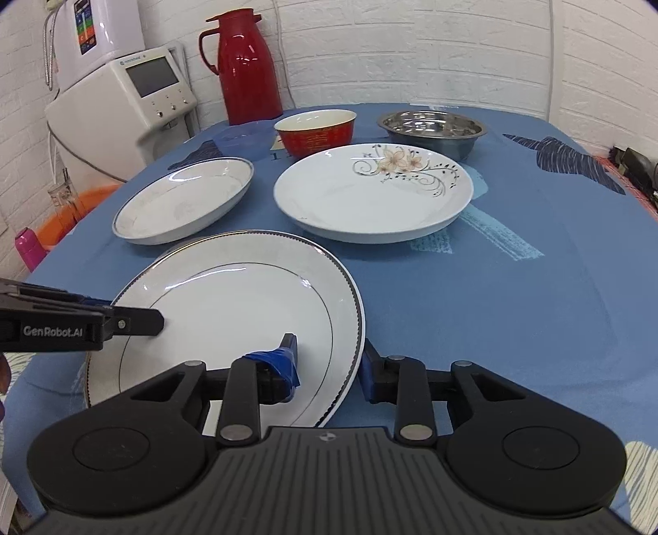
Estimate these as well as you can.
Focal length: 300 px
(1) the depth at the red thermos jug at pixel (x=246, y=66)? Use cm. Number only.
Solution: 57.0
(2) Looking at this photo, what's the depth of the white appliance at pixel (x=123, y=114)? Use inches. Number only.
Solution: 21.6
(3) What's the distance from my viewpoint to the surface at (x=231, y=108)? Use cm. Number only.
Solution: 63.8
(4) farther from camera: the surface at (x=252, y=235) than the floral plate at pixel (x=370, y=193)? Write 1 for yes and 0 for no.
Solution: 0
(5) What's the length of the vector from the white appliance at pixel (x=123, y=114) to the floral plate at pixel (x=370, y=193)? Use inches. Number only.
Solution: 26.0
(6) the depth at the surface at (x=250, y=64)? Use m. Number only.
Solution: 0.570
